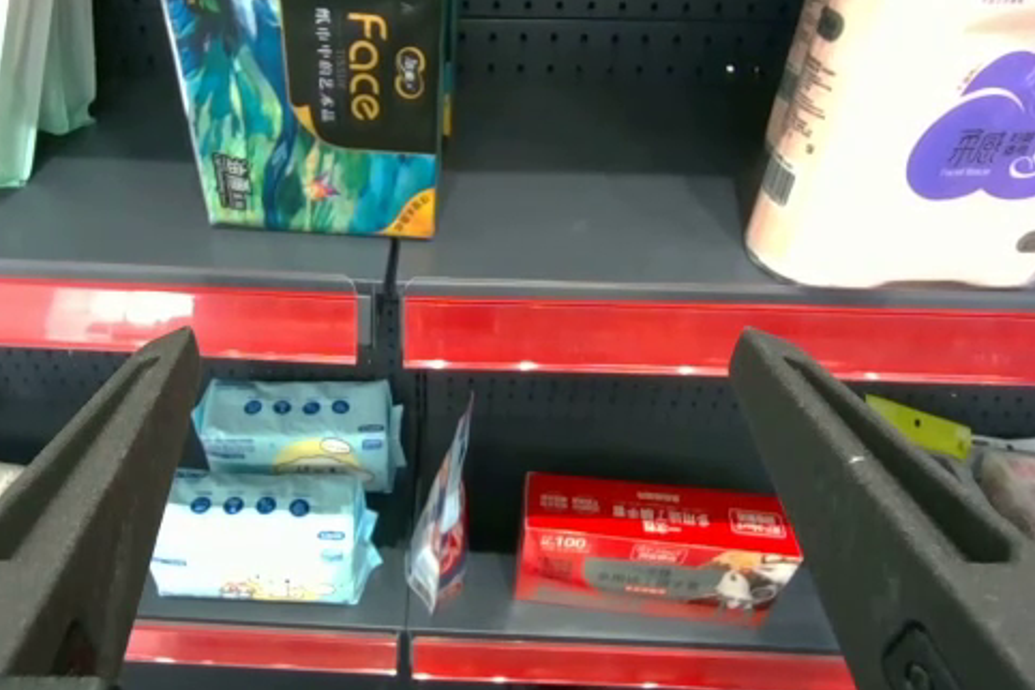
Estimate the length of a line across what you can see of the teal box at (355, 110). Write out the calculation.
True size ≈ 13.9 cm
Edge pixels: (187, 110), (448, 110)
Size in pixels = 448 - 187 = 261 px
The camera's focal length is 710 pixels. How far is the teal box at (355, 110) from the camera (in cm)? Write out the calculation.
Depth = focal length × true size / size in pixels = 710 × 13.9 / 261 = 37.8 cm
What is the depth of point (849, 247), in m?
0.368
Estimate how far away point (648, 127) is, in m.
0.540
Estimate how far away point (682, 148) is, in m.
0.516
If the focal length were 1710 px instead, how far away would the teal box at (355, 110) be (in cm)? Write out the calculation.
Depth = focal length × true size / size in pixels = 1710 × 13.9 / 261 = 91.1 cm
